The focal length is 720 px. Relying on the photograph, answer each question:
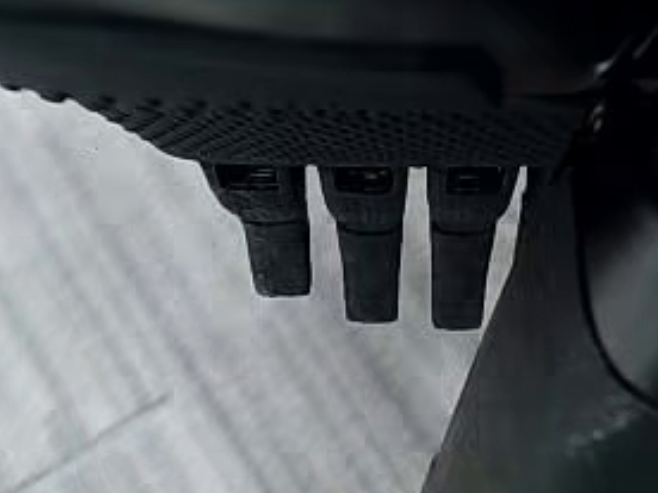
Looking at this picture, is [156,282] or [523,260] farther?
[156,282]

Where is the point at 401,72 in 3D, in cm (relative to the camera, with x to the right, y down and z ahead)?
(0.6, -1.4, 6.0)

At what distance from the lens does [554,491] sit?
0.060m

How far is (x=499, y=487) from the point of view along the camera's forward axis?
0.066 metres

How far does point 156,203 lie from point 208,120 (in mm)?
571

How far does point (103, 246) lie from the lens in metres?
0.626

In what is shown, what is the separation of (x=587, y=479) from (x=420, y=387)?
0.514m

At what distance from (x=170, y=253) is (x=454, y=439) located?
560mm

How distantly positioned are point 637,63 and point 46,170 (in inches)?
25.67

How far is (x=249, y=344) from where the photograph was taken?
0.586 m

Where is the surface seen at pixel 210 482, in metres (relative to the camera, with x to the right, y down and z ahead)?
(-0.088, 0.180, 0.555)

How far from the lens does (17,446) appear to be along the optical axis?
580mm

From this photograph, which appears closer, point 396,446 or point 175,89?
point 175,89

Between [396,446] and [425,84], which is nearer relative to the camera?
[425,84]

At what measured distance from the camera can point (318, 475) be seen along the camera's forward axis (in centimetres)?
54.8

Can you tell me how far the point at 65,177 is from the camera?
2.135 ft

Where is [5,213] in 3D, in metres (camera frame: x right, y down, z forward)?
(-0.262, -0.025, 0.645)

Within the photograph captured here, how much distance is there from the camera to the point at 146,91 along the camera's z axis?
69 millimetres

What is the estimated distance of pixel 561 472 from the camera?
0.059 m

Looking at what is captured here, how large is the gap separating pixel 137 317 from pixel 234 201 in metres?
0.494

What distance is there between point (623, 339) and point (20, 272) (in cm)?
63.2
